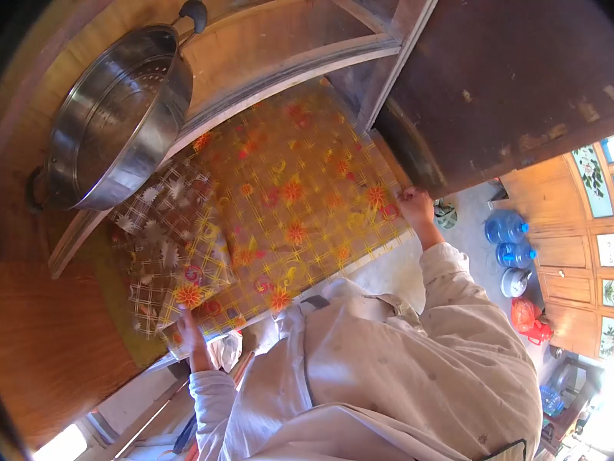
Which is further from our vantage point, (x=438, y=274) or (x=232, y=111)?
(x=438, y=274)

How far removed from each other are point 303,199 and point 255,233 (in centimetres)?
14.0

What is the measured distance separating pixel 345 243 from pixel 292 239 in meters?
0.127

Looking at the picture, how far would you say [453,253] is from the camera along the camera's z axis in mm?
378

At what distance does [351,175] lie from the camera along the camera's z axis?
563 mm

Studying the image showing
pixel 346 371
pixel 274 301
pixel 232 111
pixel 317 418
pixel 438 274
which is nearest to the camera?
pixel 317 418

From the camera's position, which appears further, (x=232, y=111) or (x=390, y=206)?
(x=390, y=206)

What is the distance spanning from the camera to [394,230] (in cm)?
55.5

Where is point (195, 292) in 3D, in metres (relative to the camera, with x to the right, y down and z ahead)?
(-0.259, 0.140, 0.488)

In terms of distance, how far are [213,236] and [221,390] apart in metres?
0.353

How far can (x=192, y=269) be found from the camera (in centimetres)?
50.6

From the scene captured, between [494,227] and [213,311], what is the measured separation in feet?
6.174

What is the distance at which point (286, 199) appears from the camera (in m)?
0.564

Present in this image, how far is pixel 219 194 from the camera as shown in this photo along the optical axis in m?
0.559

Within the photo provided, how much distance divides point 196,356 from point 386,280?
1304 millimetres

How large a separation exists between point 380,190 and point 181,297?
53.7 cm

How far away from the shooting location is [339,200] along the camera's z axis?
56.2 centimetres

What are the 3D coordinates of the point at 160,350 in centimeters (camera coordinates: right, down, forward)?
(-39.3, 30.9, 47.5)

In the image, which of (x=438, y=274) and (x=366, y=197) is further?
(x=366, y=197)

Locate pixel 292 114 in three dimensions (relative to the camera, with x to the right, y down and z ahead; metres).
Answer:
(-0.041, -0.309, 0.578)

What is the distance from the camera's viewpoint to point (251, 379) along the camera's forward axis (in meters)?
0.259

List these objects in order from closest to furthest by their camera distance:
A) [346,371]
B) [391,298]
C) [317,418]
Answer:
[317,418], [346,371], [391,298]

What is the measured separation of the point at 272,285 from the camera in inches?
21.52
